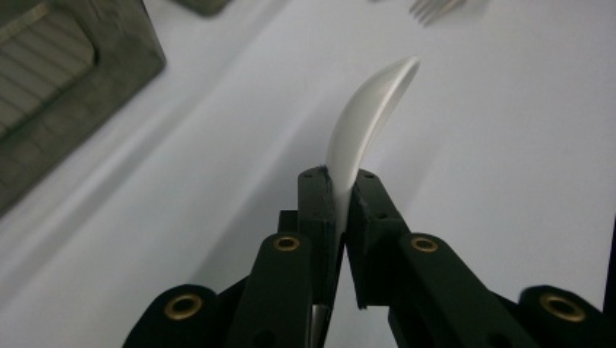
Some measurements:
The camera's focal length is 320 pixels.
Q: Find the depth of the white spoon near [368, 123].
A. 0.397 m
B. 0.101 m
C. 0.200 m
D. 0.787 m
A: B. 0.101 m
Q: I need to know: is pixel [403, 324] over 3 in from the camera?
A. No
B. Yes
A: A. No
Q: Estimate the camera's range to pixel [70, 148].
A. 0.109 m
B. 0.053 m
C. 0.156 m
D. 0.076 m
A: C. 0.156 m
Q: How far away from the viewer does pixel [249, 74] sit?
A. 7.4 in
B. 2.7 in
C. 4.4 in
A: A. 7.4 in
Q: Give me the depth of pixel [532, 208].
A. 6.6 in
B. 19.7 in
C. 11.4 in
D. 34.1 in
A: A. 6.6 in
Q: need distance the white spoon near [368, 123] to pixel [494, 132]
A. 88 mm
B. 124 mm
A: B. 124 mm
